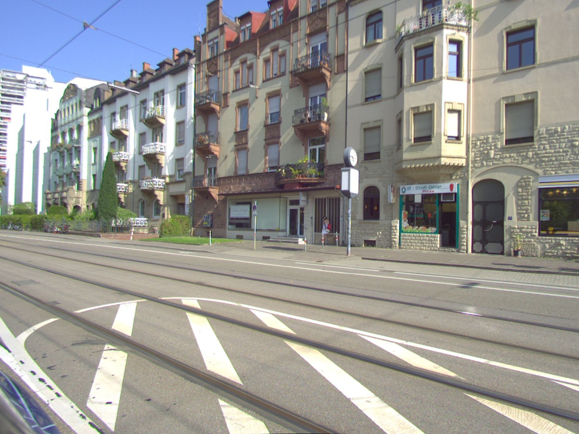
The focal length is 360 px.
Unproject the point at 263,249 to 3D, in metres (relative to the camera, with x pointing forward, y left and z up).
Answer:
(21.53, 1.51, -1.87)

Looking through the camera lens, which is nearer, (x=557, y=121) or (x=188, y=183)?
(x=557, y=121)

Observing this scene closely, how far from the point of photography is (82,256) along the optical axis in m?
15.9

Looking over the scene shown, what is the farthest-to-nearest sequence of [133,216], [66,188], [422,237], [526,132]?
[66,188], [133,216], [422,237], [526,132]

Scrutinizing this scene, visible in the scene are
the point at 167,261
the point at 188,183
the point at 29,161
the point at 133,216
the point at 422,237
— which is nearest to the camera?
the point at 167,261

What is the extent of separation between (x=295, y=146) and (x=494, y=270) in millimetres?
15662

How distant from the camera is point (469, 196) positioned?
57.3ft

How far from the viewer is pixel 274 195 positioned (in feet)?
86.7

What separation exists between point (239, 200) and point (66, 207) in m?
37.0

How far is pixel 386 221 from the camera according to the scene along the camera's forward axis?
20.5m

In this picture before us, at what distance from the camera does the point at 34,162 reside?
230 ft

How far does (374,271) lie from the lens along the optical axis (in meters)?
13.2

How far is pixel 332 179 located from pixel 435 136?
721cm

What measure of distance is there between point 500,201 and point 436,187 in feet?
9.99

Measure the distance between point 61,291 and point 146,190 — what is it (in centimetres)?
3021

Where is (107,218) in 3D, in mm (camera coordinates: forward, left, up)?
(33021, 16199, -97)

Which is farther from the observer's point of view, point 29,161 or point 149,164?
point 29,161

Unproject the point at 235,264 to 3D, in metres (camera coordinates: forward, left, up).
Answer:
(14.17, 2.09, -1.80)

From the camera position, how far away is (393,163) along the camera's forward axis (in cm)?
2028

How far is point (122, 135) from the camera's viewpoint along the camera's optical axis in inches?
1625

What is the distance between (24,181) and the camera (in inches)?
2739

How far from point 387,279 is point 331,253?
7.79 metres

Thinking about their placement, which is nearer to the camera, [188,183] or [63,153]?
[188,183]
